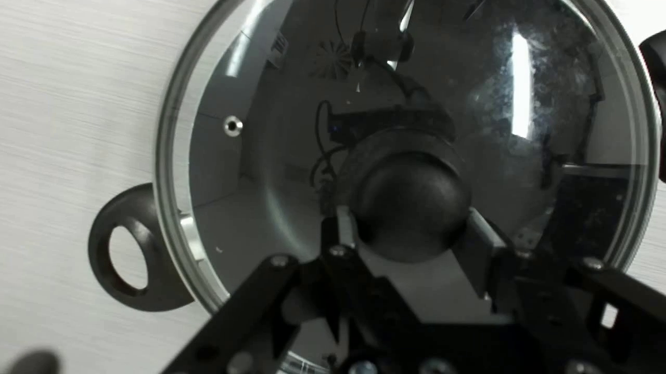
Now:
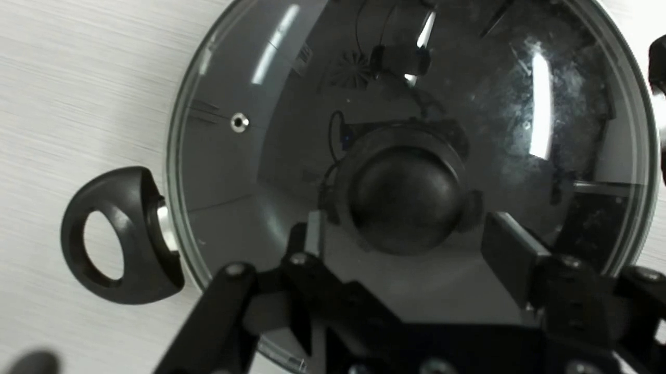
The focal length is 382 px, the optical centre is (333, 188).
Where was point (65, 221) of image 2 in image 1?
[92, 236]
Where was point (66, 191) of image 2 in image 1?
[86, 204]
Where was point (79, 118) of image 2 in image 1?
[96, 134]
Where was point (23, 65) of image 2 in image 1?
[40, 87]
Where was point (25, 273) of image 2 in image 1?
[53, 284]
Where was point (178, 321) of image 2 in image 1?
[199, 324]
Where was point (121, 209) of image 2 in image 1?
[143, 223]
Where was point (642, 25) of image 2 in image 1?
[639, 18]
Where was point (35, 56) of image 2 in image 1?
[52, 78]
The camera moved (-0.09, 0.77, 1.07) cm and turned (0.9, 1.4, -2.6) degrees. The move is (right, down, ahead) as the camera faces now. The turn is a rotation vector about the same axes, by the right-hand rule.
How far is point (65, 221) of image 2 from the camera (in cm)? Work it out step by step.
Same point in image 1: (92, 236)
Lens distortion: small
With the camera's turn undone = (92, 236) rotated by (-0.9, -1.4, 2.6) degrees = (76, 232)
Disparity in x = 76 − 65 = 11 px
Pixels from centre = 76 − 333 = -257 px
Depth = (focal length × move right − pixels from centre × move ahead) ÷ disparity = (382 × (-0.09) − (-257) × 1.07) ÷ 11 = (-34.38 − (-274.99)) ÷ 11 = 240.61 ÷ 11 = 21.9 cm
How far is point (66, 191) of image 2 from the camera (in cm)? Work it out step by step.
Same point in image 1: (86, 204)
Lens distortion: small
With the camera's turn undone = (86, 204) rotated by (-0.9, -1.4, 2.6) degrees = (72, 199)
Disparity in y = 199 − 191 = 8 px, too small to triangulate
Depth by eye ≈ 34.1 cm
